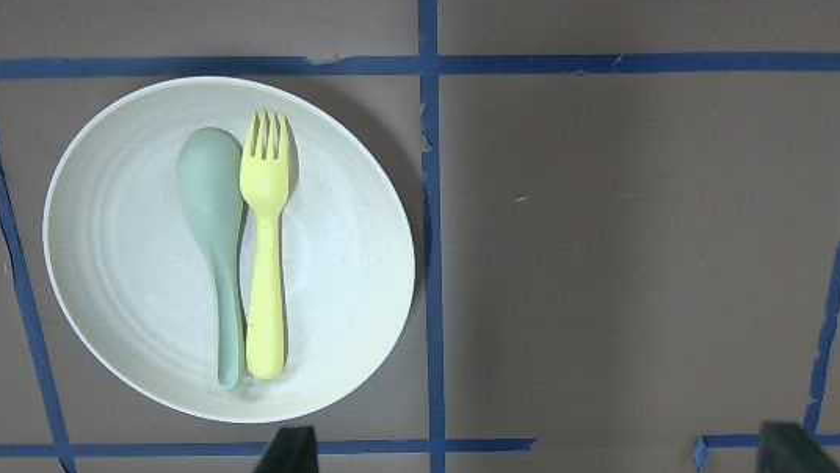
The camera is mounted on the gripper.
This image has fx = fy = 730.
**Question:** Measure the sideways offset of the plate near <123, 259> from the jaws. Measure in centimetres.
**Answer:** 22.1 centimetres to the left

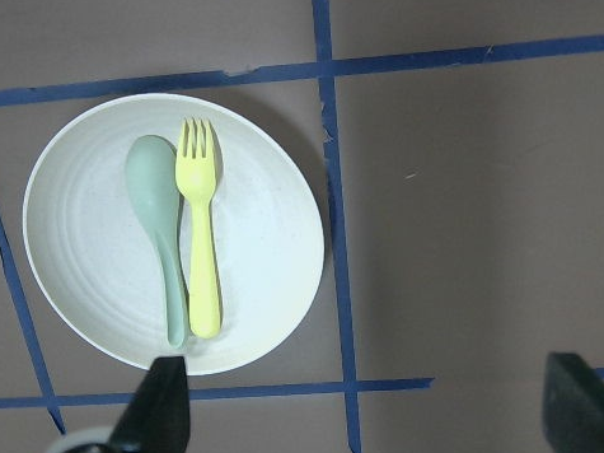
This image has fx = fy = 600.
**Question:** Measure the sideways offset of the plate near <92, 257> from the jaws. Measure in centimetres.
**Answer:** 17.8 centimetres to the left

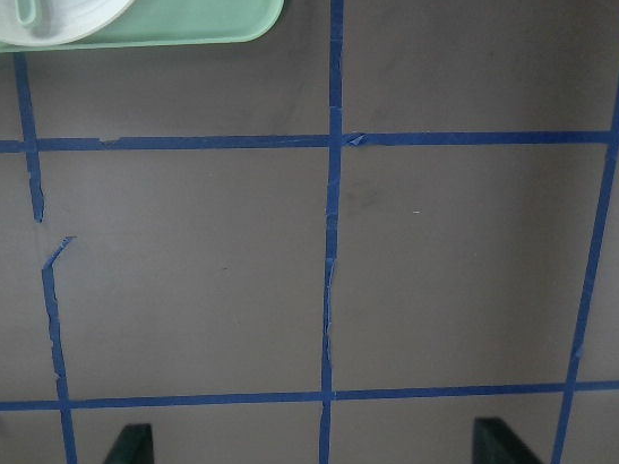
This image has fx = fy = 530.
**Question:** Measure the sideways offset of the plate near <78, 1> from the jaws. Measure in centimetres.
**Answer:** 15.6 centimetres to the left

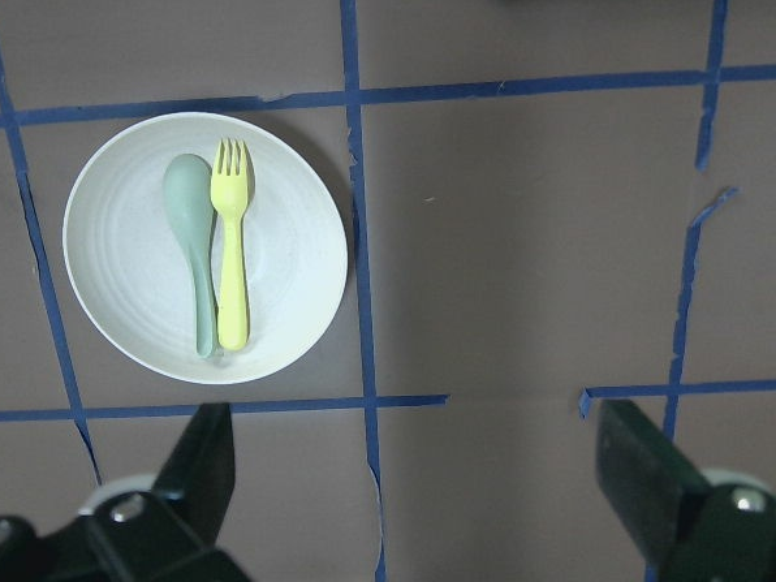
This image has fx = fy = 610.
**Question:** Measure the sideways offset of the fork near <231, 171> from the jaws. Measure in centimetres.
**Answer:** 11.2 centimetres to the left

